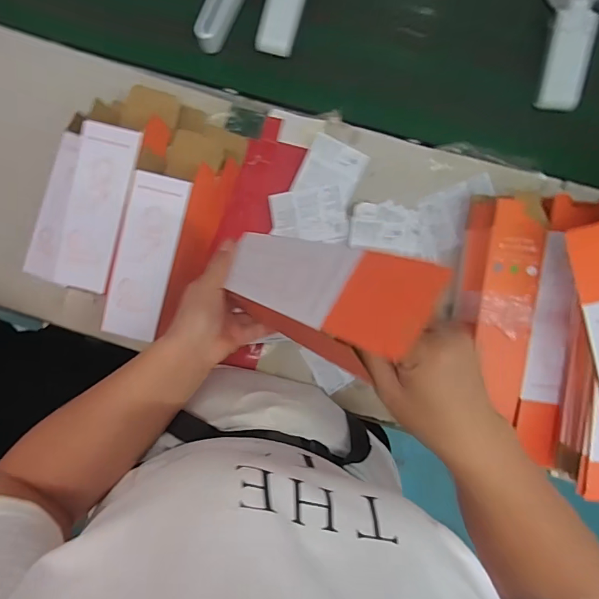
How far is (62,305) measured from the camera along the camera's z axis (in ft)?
1.842

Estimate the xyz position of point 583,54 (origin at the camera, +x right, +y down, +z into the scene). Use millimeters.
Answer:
(315, -274, 587)

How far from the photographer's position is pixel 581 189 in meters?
0.587

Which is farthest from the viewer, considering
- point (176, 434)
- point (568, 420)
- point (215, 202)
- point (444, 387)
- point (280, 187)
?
point (280, 187)

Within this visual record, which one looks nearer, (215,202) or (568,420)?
(568,420)

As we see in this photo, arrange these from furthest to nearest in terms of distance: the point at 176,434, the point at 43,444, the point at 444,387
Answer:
the point at 176,434
the point at 43,444
the point at 444,387

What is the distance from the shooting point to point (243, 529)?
7.98 inches

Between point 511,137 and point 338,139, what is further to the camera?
point 511,137

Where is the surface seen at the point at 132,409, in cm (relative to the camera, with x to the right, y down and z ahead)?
(-14.0, 9.2, 34.7)

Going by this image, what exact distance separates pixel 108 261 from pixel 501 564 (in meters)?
0.440

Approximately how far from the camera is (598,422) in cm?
43.6

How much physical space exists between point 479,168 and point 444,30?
49.0 cm

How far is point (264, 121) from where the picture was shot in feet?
1.906

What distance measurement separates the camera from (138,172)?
46.7 centimetres

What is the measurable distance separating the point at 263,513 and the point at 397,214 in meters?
0.423

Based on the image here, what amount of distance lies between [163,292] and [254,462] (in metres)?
0.267

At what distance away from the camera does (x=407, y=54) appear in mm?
972

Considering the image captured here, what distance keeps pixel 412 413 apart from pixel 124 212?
13.77 inches

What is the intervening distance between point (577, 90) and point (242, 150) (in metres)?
0.396

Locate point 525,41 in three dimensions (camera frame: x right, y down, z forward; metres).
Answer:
(0.378, -0.437, 0.877)

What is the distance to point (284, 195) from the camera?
1.878 ft

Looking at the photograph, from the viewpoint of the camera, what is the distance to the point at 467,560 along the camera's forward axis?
0.822 ft

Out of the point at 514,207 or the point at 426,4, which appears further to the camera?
the point at 426,4
